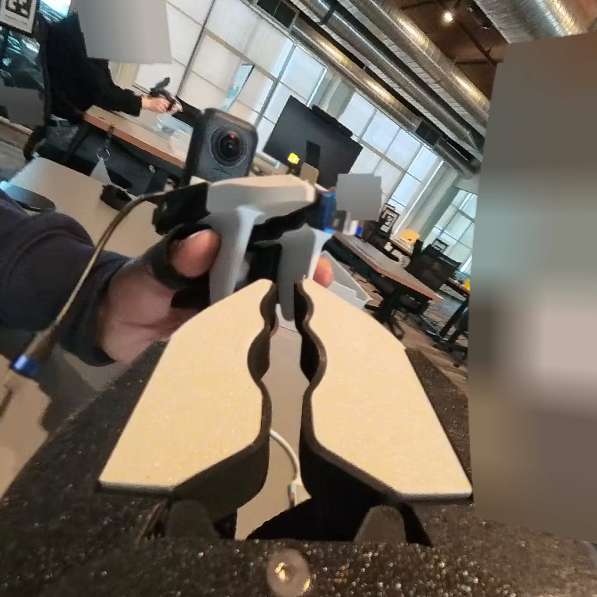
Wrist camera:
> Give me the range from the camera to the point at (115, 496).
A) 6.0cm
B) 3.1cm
A) 6.0cm
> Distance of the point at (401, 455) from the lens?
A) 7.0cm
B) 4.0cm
A) 7.0cm
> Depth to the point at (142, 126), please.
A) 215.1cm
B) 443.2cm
A) 215.1cm
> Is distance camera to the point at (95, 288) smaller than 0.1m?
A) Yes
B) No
B) No
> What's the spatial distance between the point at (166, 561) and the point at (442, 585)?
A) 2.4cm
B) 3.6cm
B) 3.6cm
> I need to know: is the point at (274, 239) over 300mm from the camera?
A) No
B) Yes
A) No
